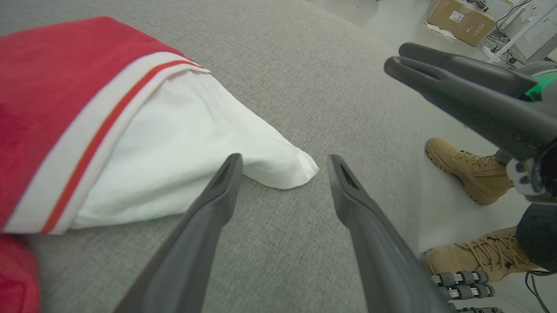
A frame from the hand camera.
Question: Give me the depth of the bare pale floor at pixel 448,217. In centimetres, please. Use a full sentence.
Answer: The image puts the bare pale floor at pixel 448,217 at a depth of 63.8 cm.

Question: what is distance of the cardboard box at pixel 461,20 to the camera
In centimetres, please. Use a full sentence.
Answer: The estimated depth of the cardboard box at pixel 461,20 from the camera is 184.6 cm.

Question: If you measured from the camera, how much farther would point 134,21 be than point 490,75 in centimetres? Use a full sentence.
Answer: The distance from the camera to point 134,21 minus the distance to point 490,75 comes out to 7.6 cm.

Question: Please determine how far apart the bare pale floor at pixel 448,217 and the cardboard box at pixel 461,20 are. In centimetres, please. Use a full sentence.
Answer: Going straight from the bare pale floor at pixel 448,217 to the cardboard box at pixel 461,20 covers 217.8 cm.

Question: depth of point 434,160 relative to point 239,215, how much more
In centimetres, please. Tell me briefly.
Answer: Relative to point 239,215, point 434,160 is further back by 63.6 cm.

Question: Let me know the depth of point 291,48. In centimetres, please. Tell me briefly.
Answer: Measured from the camera, point 291,48 is 25.3 cm away.

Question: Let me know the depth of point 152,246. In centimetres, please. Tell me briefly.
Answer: Looking through the camera, point 152,246 is about 9.8 cm away.

